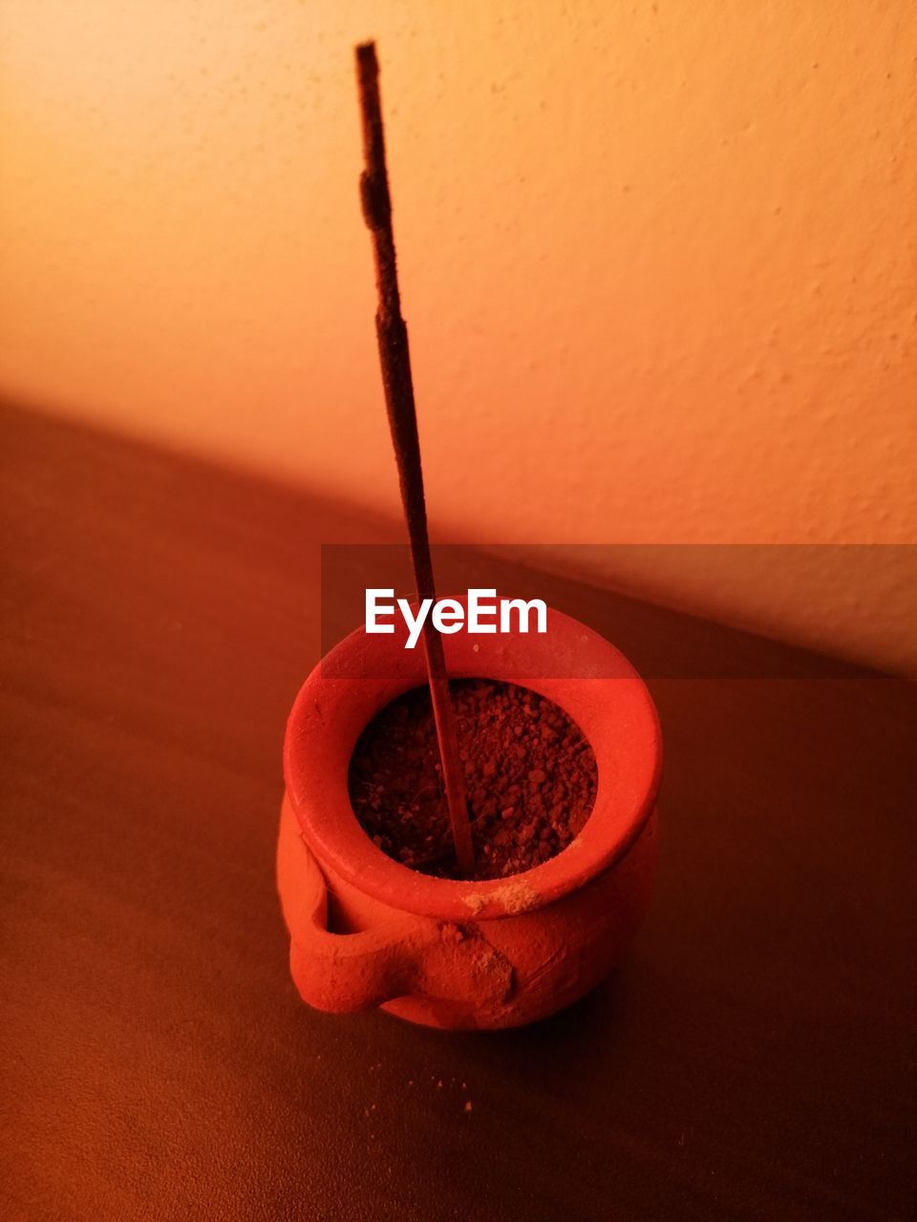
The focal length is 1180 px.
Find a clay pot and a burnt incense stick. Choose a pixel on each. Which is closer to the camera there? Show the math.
Clay pot: pixel (450, 919), depth ≈ 16.7 cm
Burnt incense stick: pixel (405, 434), depth ≈ 14.6 cm
Compare the depths: 14.6 < 16.7
Answer: burnt incense stick
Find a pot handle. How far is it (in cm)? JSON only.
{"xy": [378, 947], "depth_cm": 16.8}
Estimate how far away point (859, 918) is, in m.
0.233
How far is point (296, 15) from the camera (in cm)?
23.2
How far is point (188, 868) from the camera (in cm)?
23.7
